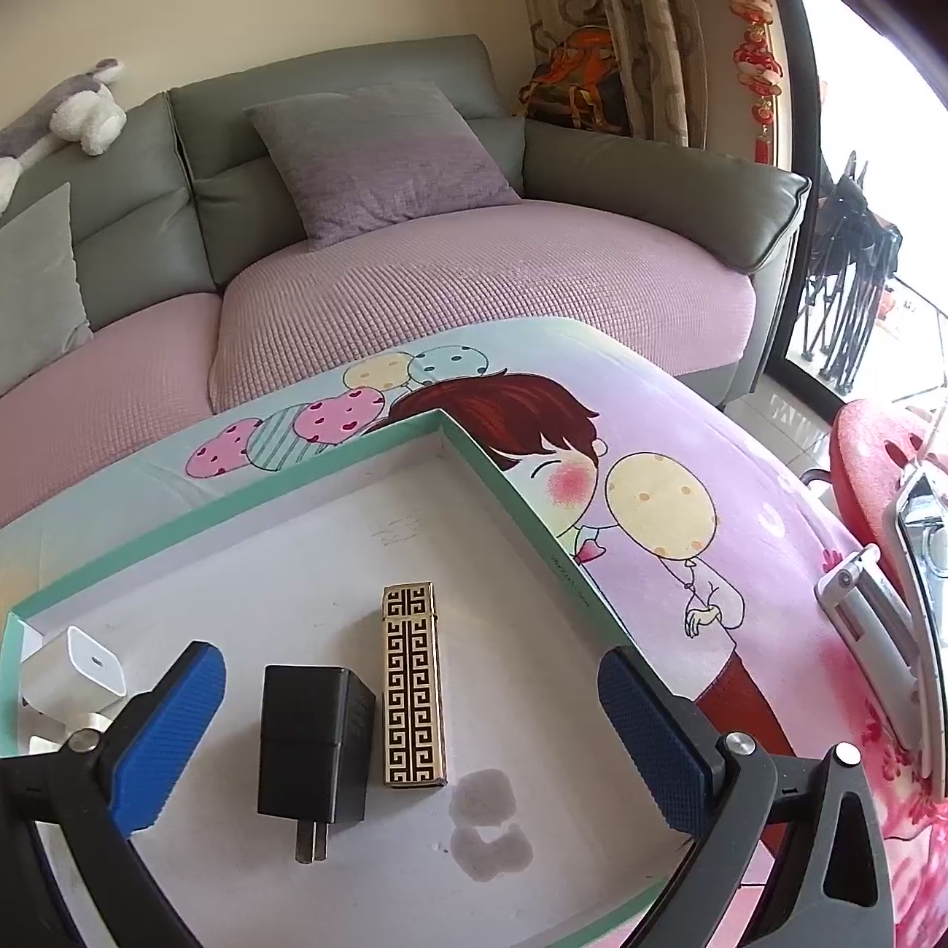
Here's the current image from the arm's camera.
Q: Considering only width, is the gold patterned lighter narrow enough to pass between fingers opened to 3 cm? Yes or no?
A: Yes
Q: Which is it in the photo: is the white charger seen at 83,671 to the left or to the right of the green-rimmed white tray seen at 327,467?
A: Left
Q: Is the black charger seen at 316,733 down or up from the green-rimmed white tray seen at 327,467, going by the image?
A: Down
Q: Horizontally in the image, is the white charger seen at 83,671 on the left or the right of the gold patterned lighter?
A: Left
Q: Moving the white charger seen at 83,671 toward the black charger seen at 316,733: is that a move to the left or to the right in this view?
A: Right
Q: When the green-rimmed white tray seen at 327,467 is the comparison point, does the black charger seen at 316,733 sit farther from the camera or closer to it?
A: Closer
Q: Taking the white charger seen at 83,671 as the reference, is the green-rimmed white tray seen at 327,467 closer or farther from the camera's point of view?
A: Farther
Q: The gold patterned lighter doesn't move. Which direction in the frame, up or down, does the green-rimmed white tray seen at 327,467 have to travel to reach it?
A: Down
